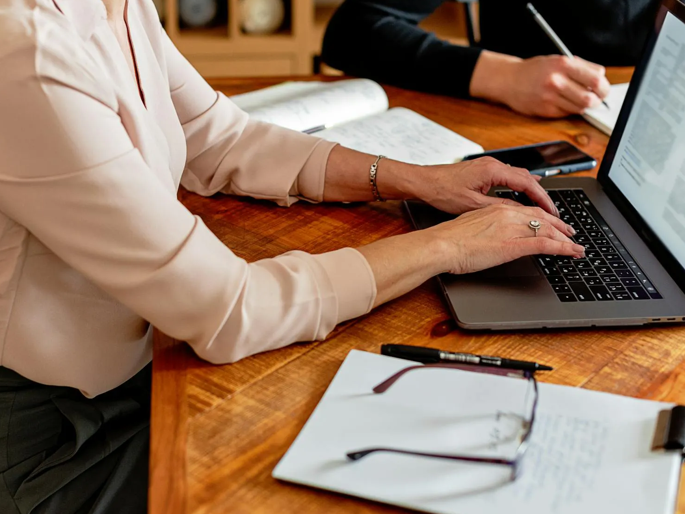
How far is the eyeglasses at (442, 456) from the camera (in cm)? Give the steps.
Edge pixels: (374, 392), (536, 411)
Real size across the view ~ 14.3 cm
Apparent size = sqrt((536 - 374)**2 + (411 - 392)**2) = 163 px
Focal length ~ 870 px
Distance from the camera = focal length * real size / apparent size = 870 * 14.3 / 163 = 76.3 cm
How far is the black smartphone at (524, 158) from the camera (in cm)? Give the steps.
Edge pixels: (464, 158), (596, 164)
Real size across the view ~ 20.0 cm
Apparent size = sqrt((596 - 464)**2 + (164 - 158)**2) = 132 px
Distance from the camera = focal length * real size / apparent size = 870 * 20.0 / 132 = 131.8 cm
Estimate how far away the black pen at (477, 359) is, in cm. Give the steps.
Edge pixels: (380, 348), (551, 370)
Real size across the view ~ 17.1 cm
Apparent size = sqrt((551 - 380)**2 + (370 - 348)**2) = 172 px
Distance from the camera = focal length * real size / apparent size = 870 * 17.1 / 172 = 86.5 cm
